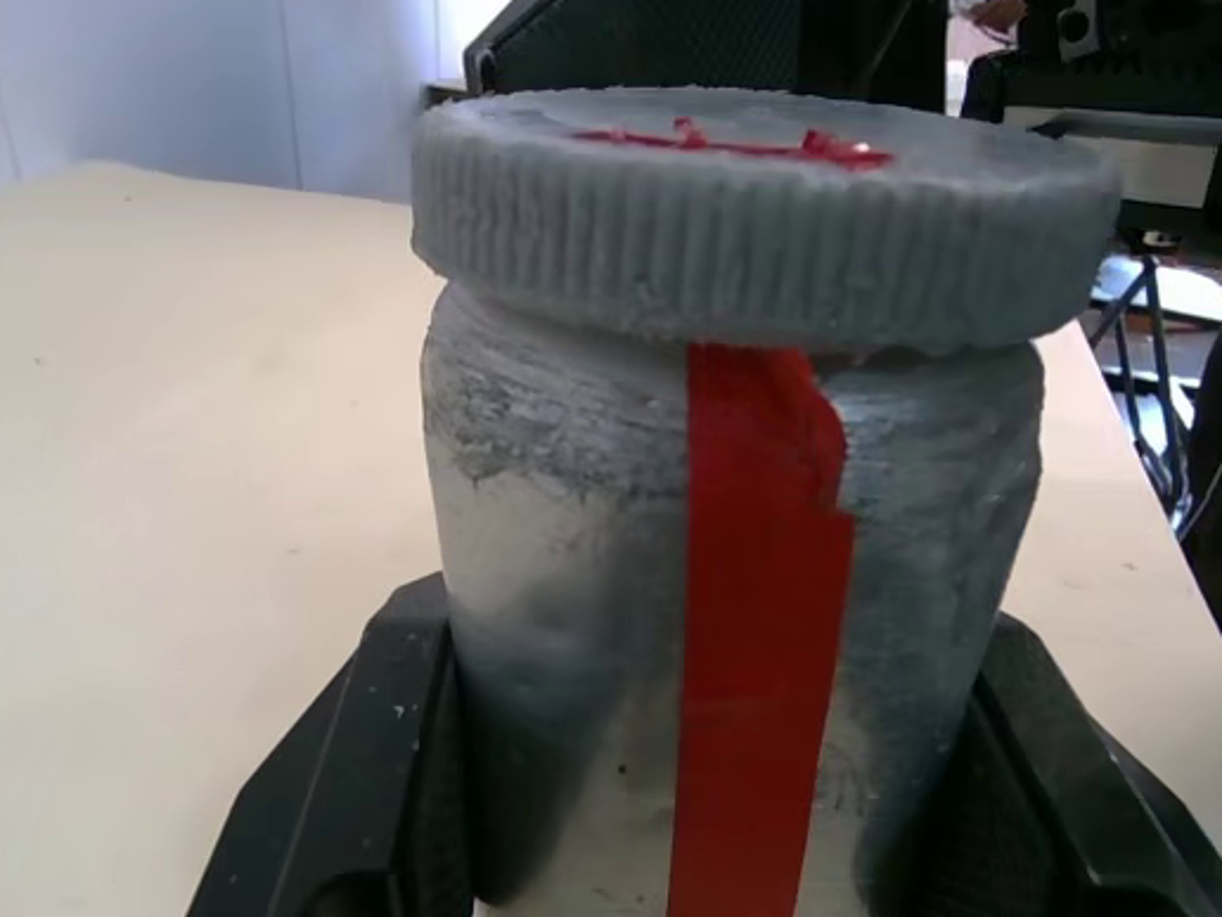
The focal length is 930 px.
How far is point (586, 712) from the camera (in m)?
0.06
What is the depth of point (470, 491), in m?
0.06
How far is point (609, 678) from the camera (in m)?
0.06
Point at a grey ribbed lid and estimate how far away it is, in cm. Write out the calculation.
Position in the image: (538, 202)
Opposite edges: (414, 188), (1103, 248)
Size in the image = √((1103 − 414)² + (248 − 188)²) = 692 px
True size ≈ 4.4 cm
Distance from the camera = focal length × true size ÷ size in the image = 930 × 4.4 ÷ 692 = 5.9 cm
